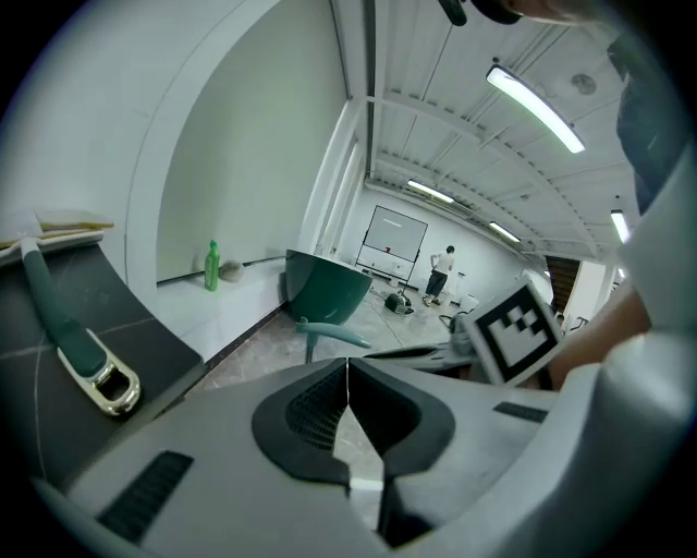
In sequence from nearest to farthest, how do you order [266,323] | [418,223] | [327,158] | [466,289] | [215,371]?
[215,371] → [266,323] → [327,158] → [418,223] → [466,289]

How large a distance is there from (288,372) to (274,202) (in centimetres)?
137.9

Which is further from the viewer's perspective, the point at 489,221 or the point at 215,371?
the point at 489,221

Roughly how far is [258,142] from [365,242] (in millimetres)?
3068

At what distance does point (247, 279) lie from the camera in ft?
3.182

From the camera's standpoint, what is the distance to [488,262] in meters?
4.131

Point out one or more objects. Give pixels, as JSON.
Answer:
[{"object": "thin teal handle", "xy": [326, 332]}]

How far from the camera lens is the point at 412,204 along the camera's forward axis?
421.3cm

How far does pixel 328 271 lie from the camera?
40.94 inches

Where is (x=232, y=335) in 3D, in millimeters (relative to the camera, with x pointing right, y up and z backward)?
(-694, -348, -855)

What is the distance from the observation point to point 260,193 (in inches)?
38.36

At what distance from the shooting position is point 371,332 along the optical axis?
1796mm

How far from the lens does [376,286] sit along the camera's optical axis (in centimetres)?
398.4

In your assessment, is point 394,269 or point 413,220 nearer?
point 413,220

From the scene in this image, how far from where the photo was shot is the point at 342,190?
2.744 meters

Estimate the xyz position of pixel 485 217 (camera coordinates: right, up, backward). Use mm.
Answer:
(3728, 1635, -3534)

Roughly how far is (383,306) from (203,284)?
2.485 meters

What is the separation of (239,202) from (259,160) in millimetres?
292
